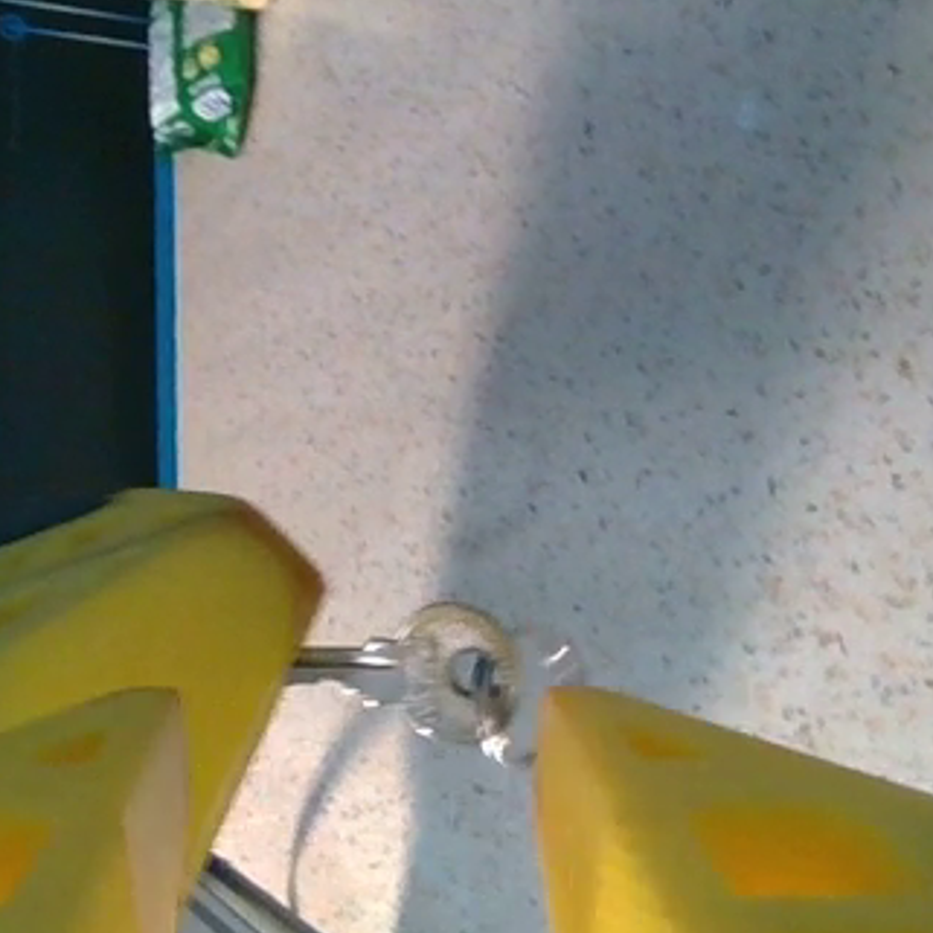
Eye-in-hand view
**Would the hand remain short of the key located at 443,672 following a 1 centimeter forward move along its axis? Yes or no?**
Yes.

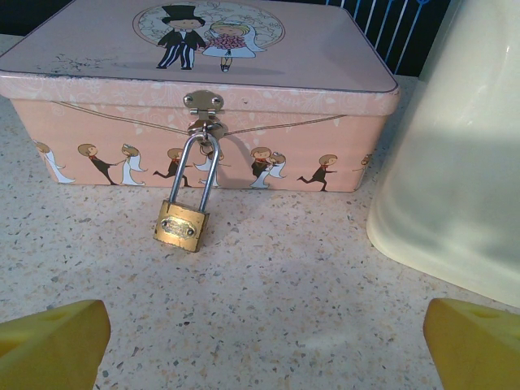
**Would the hand remain short of the padlock located at 181,223 following a 7 centimeters forward move along its axis? Yes or no?**
Yes.

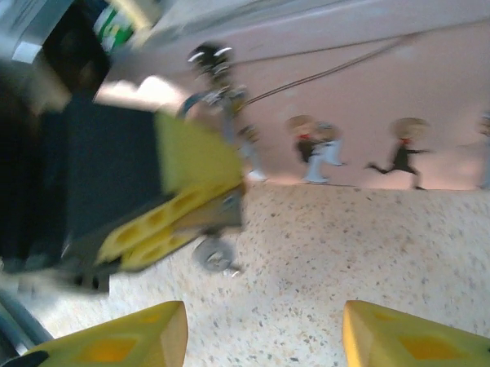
**Would the hand remain short of the padlock located at 221,210 following a 10 centimeters forward move along its axis? Yes or no?**
No.

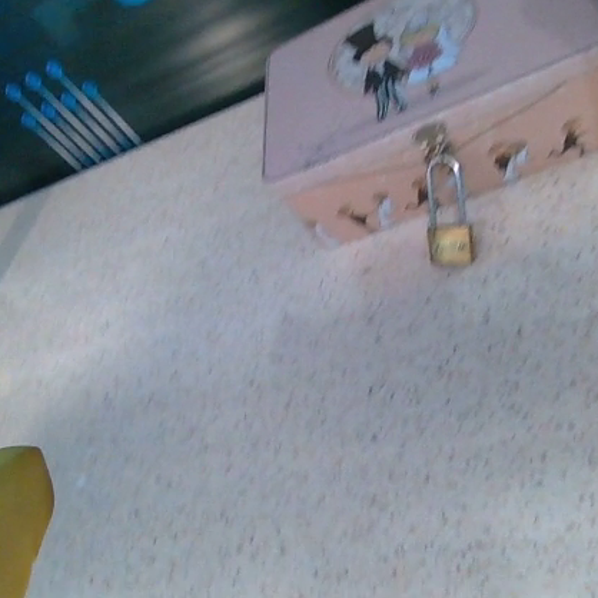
**Would the hand remain short of the pink tin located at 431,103 following a 18 centimeters forward move along its axis? Yes or no?**
Yes.

